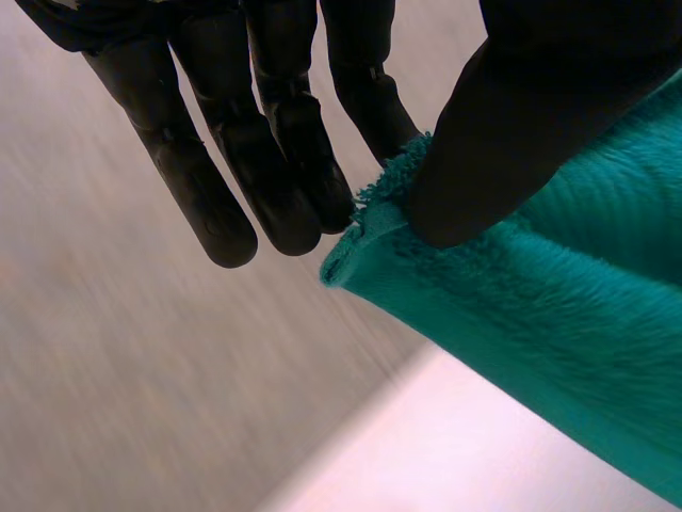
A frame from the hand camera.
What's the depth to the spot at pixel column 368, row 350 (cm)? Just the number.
62.5
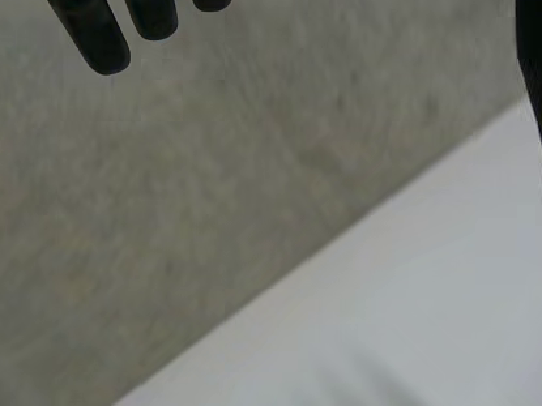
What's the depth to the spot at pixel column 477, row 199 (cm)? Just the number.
54.4
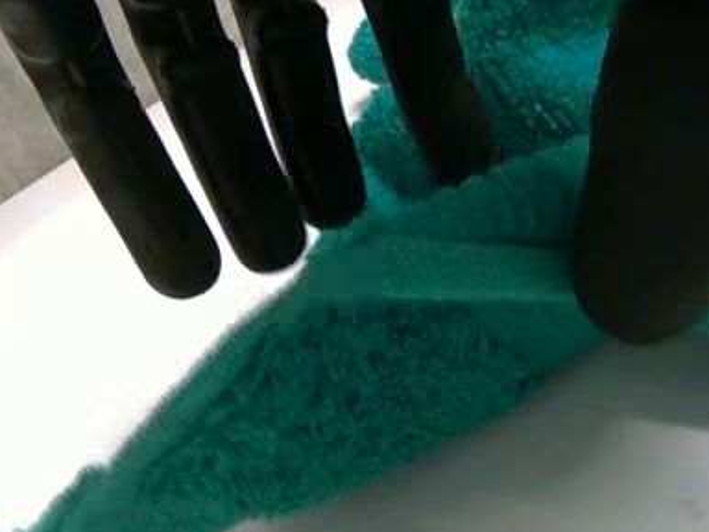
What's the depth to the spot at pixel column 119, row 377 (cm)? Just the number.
25.1
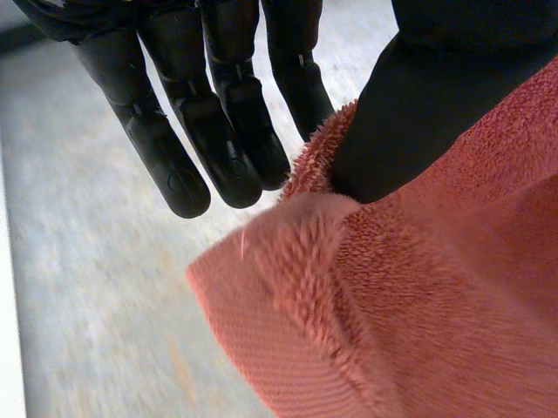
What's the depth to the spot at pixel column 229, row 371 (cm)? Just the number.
50.4
